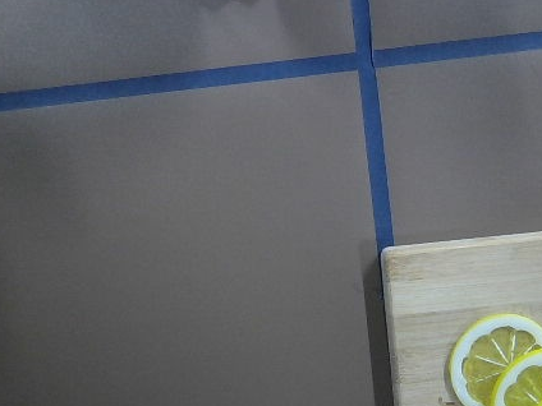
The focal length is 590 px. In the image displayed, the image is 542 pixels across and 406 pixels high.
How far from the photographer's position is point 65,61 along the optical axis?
0.34 meters

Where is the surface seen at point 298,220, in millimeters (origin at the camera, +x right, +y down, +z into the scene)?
(16, 10, 338)

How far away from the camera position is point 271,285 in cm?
34.1

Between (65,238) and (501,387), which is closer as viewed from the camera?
(501,387)

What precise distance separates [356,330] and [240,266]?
7.5 centimetres

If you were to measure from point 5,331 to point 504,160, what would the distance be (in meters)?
0.30

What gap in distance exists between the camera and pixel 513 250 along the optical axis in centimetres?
31.6

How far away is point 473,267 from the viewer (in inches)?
12.51

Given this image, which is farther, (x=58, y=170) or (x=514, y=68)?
(x=58, y=170)

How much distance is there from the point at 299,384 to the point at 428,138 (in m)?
0.16

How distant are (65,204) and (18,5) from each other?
0.377 ft

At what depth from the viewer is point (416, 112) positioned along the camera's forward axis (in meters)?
0.33

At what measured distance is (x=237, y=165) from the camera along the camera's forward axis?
1.116ft

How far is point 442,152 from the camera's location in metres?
0.33

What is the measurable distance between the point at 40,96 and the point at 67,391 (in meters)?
0.17

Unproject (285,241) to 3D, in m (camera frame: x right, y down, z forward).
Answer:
(0.008, 0.022, 0.339)

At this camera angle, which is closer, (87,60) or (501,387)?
(501,387)

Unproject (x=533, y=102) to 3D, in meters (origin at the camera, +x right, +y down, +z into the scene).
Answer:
(0.148, -0.057, 0.326)

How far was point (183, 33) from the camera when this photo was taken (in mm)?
340

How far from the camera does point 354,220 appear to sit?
1.102 feet

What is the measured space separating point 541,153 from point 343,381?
17.2cm
